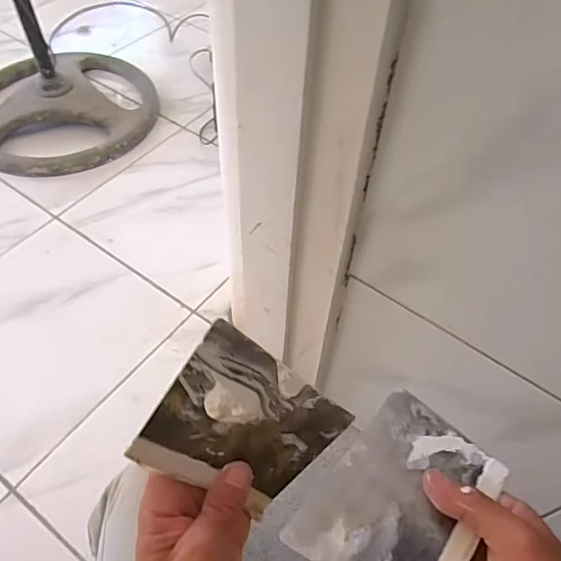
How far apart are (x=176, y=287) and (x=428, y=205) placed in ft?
2.070

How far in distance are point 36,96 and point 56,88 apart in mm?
51

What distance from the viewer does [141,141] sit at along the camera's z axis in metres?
1.246

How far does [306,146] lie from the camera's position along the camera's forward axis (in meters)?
0.465

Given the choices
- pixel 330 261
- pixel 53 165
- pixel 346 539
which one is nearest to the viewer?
pixel 346 539

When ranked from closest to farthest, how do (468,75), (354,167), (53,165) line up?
(468,75) < (354,167) < (53,165)

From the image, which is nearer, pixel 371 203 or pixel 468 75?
pixel 468 75

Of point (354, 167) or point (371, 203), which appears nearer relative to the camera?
point (354, 167)

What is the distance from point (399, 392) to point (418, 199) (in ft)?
0.628

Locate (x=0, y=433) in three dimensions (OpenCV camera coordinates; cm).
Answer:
(-45.7, 25.0, 82.2)

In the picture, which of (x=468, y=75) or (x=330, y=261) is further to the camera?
(x=330, y=261)

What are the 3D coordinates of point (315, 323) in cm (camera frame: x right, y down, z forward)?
(4.6, 5.6, 66.5)

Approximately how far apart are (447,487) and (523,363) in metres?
0.279

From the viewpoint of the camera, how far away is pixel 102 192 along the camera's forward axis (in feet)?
3.821

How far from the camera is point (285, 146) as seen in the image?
457mm

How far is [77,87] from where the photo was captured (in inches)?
49.22

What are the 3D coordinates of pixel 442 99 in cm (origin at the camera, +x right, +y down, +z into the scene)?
(12.9, -14.5, 40.3)

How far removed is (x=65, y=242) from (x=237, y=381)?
867mm

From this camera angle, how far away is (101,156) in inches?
46.84

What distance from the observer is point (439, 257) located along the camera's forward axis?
517 millimetres

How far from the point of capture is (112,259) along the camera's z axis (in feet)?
3.375

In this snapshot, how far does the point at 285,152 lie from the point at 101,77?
1.157 meters

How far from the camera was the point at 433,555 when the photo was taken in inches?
11.64
